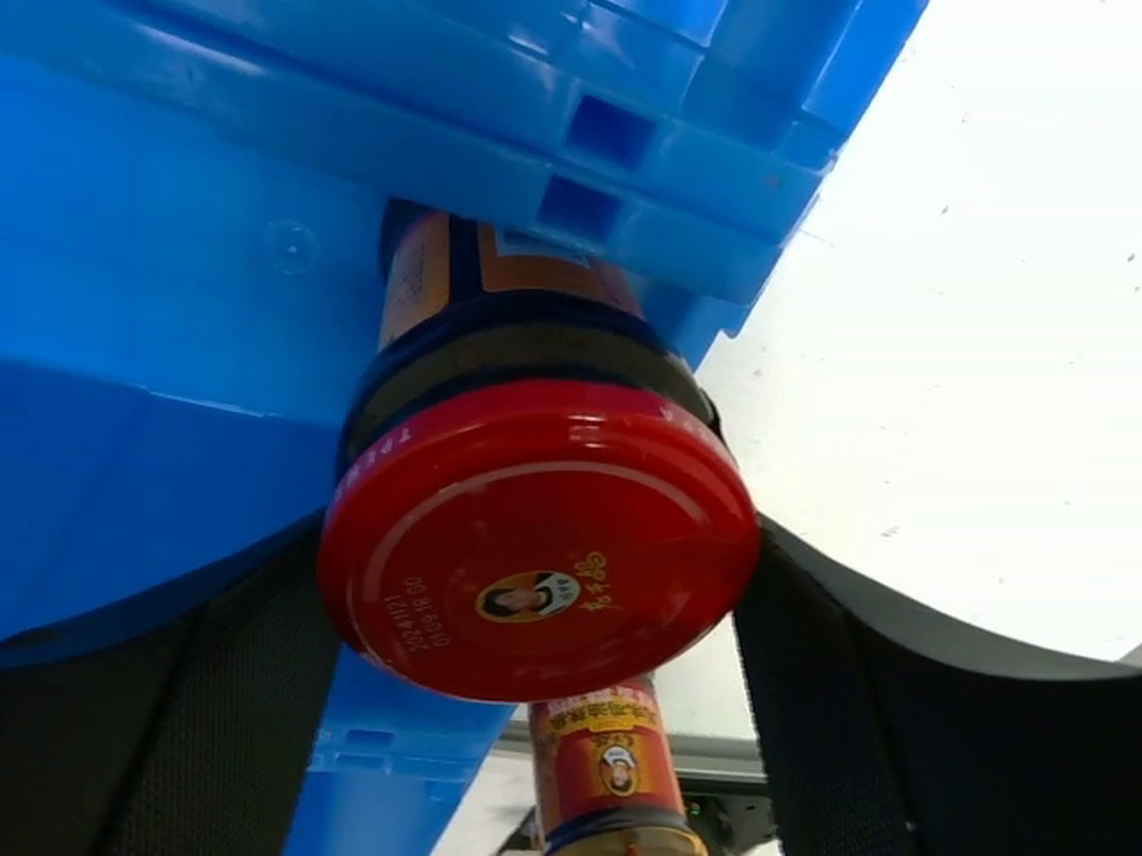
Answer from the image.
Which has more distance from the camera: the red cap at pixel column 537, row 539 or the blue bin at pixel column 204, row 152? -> blue bin
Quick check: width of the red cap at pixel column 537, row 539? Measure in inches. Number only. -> 2.5
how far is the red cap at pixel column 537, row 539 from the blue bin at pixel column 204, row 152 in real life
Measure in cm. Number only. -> 15.6
